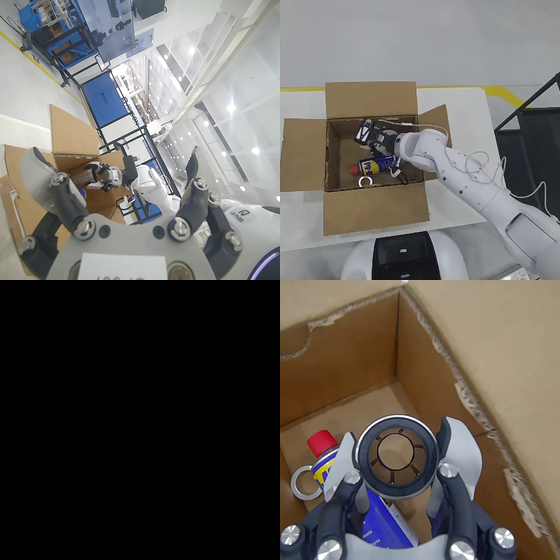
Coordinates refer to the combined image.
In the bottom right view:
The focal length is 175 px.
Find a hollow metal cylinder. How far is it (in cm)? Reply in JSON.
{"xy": [397, 487], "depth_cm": 10.2}
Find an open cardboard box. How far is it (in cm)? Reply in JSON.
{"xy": [321, 367], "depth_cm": 19.3}
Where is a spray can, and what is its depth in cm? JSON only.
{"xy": [324, 456], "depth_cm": 20.9}
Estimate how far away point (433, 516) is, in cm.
9.3
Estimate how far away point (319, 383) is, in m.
0.217
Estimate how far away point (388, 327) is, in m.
0.184
